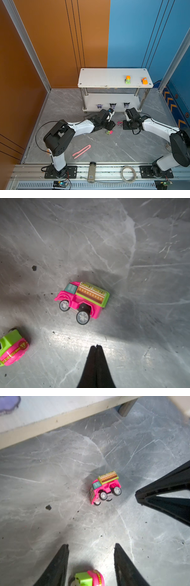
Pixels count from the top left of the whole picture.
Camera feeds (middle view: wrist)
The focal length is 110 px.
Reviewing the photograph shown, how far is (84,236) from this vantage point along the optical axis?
0.417 feet

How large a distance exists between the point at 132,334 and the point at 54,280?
0.12m

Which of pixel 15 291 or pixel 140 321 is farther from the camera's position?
pixel 15 291

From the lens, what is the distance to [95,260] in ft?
0.41

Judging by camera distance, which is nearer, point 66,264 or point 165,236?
point 165,236

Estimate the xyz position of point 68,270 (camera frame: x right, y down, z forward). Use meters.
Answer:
(-0.033, -0.027, 0.134)

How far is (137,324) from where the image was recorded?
122 mm

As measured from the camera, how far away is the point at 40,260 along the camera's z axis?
0.14 m

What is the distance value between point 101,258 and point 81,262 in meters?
0.03

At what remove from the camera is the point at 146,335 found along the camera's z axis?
121 mm

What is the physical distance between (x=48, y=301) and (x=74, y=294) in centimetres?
5.7

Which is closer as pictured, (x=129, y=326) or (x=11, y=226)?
(x=129, y=326)

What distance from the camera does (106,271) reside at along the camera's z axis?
0.410 feet

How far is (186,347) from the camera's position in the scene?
113 millimetres

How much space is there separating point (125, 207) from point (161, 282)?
87mm

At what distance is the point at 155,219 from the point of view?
11.0 centimetres

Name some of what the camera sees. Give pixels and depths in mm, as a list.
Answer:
- pink truck [82, 300]: 106 mm

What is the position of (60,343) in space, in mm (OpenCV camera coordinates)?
(-46, 63, 144)
